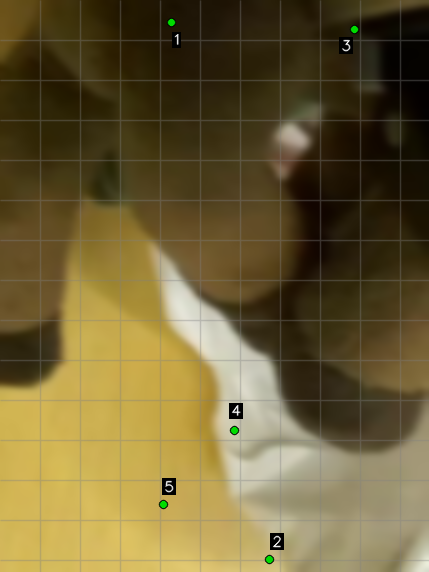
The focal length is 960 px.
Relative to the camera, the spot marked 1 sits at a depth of 13.8 centimetres.
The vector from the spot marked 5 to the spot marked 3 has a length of 28.8 centimetres.
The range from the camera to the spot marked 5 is 38.7 centimetres.
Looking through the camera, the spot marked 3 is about 12.7 centimetres away.
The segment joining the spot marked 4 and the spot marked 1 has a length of 25.5 centimetres.
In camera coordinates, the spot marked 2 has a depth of 41.3 centimetres.
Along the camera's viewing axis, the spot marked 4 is 37.5 centimetres out.
